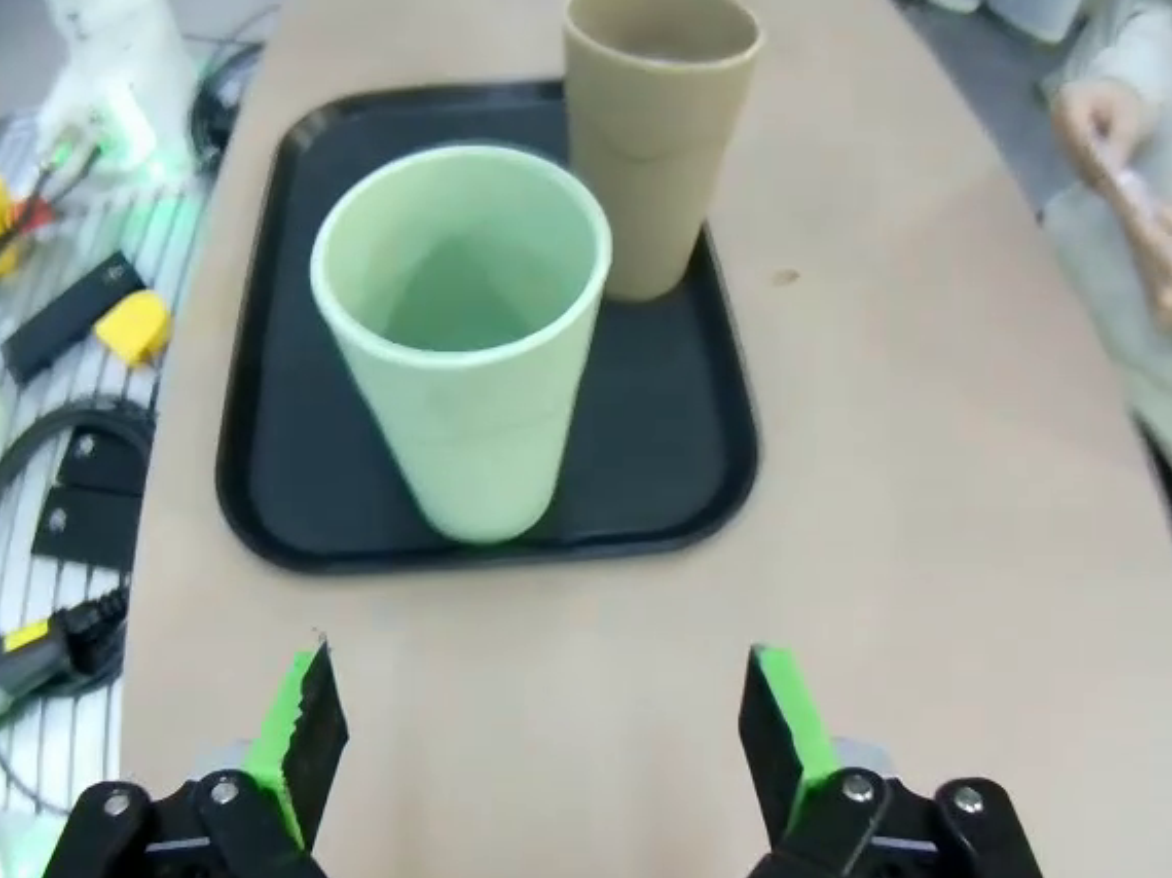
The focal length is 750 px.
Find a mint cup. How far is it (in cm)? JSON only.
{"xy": [457, 268], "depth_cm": 26.9}
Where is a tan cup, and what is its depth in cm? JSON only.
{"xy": [658, 112], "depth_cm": 27.5}
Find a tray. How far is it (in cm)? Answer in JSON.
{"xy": [658, 471], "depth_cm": 35.4}
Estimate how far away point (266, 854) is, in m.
0.079
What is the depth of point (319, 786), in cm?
11.7
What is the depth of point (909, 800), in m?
0.091
